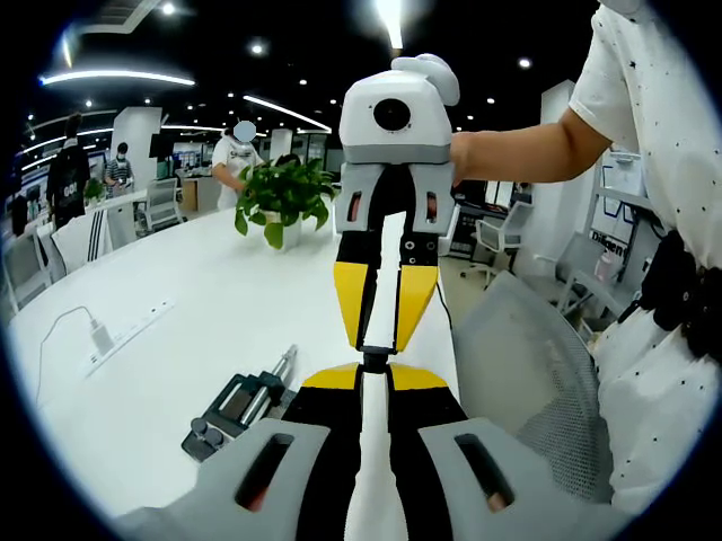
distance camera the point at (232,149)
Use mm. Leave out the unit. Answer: 1263
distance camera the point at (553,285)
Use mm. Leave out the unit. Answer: 1569
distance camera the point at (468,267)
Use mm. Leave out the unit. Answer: 2712
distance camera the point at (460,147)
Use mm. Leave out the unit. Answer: 206
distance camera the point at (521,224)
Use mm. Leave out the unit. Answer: 2074
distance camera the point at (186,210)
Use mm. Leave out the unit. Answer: 3919
